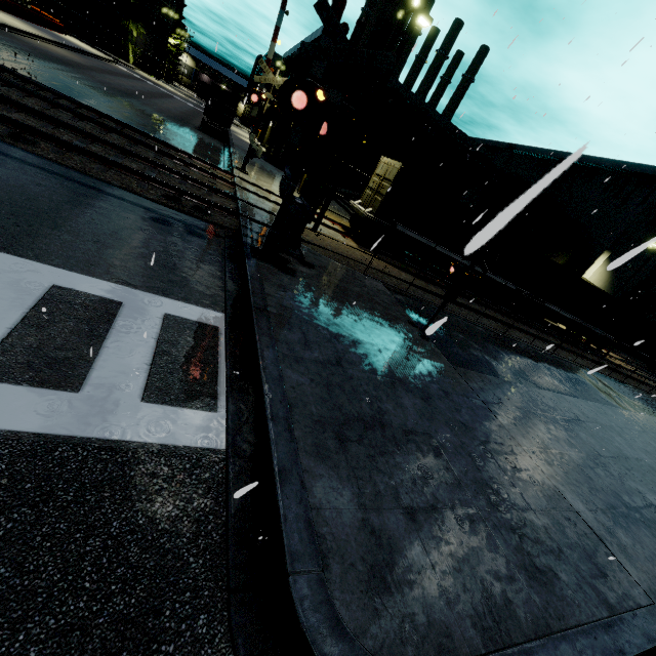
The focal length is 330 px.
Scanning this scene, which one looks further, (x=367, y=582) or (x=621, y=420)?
(x=621, y=420)

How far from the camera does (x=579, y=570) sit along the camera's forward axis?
4.29m

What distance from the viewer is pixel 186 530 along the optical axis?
9.12 feet

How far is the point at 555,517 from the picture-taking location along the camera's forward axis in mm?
5020

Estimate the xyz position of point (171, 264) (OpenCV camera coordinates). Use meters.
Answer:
(-3.06, -1.23, 6.41)

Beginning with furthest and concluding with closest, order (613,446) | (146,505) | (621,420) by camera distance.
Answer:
(621,420) > (613,446) > (146,505)

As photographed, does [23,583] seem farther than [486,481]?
No

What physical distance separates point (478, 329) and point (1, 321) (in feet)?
47.6

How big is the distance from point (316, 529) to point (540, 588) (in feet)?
9.30

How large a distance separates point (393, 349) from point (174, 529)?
5607 mm

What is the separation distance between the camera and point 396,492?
3896mm

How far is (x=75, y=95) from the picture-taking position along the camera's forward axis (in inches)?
599

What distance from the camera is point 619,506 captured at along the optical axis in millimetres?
6297

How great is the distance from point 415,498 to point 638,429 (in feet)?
43.6

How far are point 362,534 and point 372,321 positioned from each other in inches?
221

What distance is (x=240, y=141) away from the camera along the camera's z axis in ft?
109

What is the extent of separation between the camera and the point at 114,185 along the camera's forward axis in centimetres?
840

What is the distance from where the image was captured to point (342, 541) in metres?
3.07

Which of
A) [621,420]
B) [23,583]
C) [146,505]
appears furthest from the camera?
[621,420]

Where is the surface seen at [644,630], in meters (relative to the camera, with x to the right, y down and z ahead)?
(3.77, 3.61, 3.91)

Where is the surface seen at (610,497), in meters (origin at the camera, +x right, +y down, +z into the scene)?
(5.54, 3.33, 6.43)

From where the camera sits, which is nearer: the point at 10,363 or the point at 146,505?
the point at 146,505

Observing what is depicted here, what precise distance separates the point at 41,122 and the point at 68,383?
1053cm
